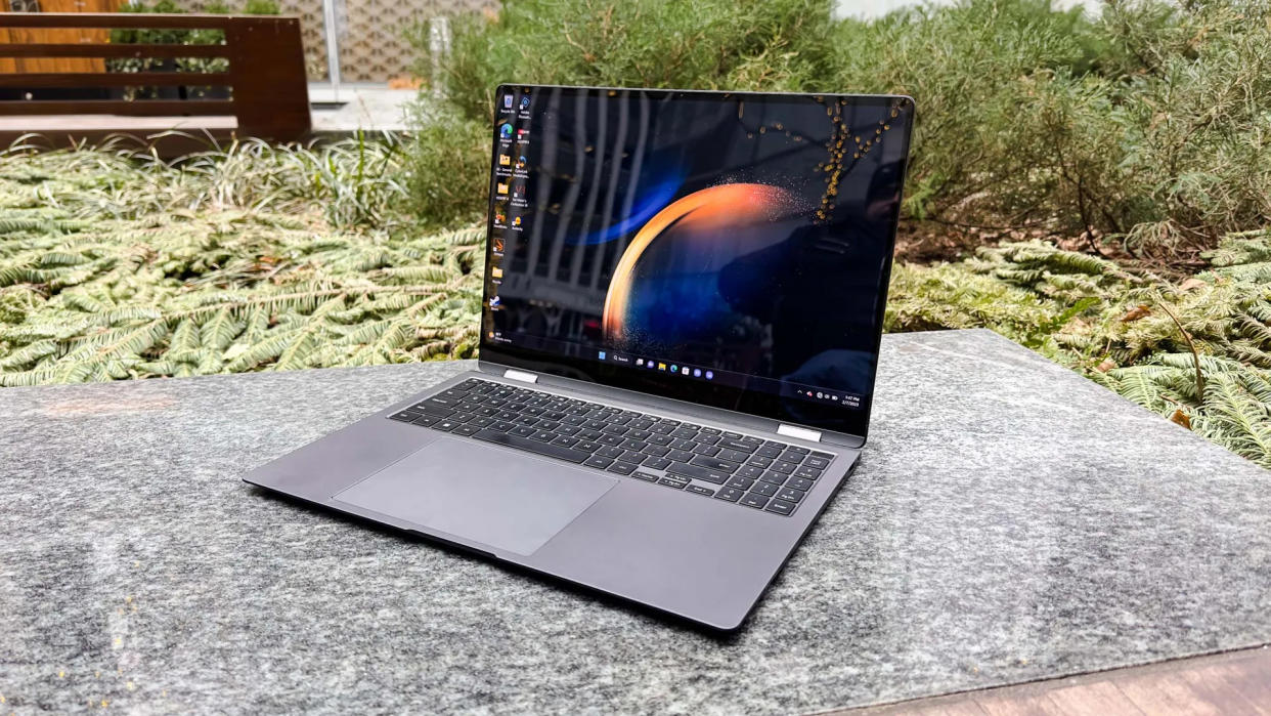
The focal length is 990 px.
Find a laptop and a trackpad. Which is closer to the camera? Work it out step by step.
Laptop: at (651, 345), depth ≈ 74.9 cm
Trackpad: at (482, 495), depth ≈ 63.4 cm
Comparison: 63.4 < 74.9
Answer: trackpad
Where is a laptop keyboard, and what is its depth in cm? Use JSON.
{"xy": [625, 443], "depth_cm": 69.5}
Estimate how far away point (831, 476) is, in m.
0.648
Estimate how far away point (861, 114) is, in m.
0.669
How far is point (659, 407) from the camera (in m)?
0.747
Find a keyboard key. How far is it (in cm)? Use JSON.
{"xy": [533, 446], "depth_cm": 69.4}
